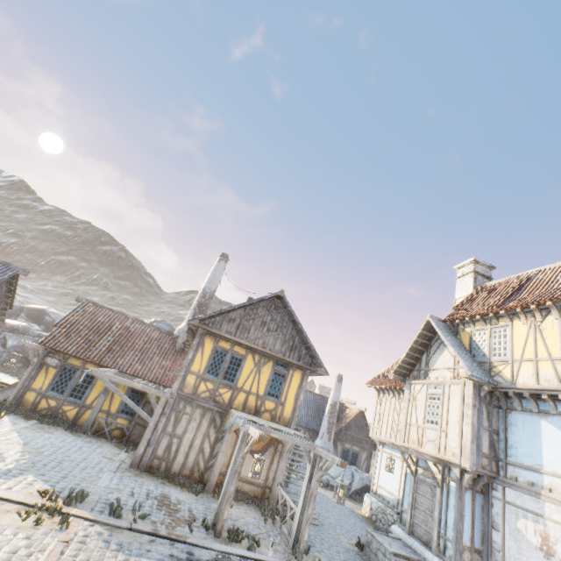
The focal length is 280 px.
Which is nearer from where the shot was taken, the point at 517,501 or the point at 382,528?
the point at 517,501

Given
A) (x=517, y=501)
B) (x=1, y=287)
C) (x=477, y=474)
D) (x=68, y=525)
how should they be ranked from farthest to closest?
(x=1, y=287)
(x=477, y=474)
(x=517, y=501)
(x=68, y=525)

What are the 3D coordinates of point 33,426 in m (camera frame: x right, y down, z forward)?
(-10.23, 6.05, 11.63)

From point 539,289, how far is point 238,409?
1356cm

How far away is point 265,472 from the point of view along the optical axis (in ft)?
40.4

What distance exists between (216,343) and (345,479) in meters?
15.2

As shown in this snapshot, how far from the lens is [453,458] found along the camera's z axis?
10430 mm

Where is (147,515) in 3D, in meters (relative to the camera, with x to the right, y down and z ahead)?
(-3.65, 6.47, 7.71)

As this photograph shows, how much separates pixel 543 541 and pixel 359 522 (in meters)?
8.37

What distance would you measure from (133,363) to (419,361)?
1487cm

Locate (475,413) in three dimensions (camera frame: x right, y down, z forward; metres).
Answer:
(7.28, 4.96, 10.48)

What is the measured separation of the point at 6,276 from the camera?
1458cm

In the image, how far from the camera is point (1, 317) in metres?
16.1

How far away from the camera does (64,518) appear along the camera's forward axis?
639 centimetres

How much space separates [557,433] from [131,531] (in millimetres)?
12699

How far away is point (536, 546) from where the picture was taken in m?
8.25

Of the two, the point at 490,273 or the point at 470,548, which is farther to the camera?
the point at 490,273

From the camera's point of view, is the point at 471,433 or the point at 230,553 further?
the point at 471,433

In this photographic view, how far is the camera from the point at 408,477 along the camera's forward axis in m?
12.3

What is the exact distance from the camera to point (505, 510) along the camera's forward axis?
9.27 m

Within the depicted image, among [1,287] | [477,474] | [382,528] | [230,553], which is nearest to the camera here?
[230,553]

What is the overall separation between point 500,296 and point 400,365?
18.3 feet

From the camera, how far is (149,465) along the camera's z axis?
36.3 ft
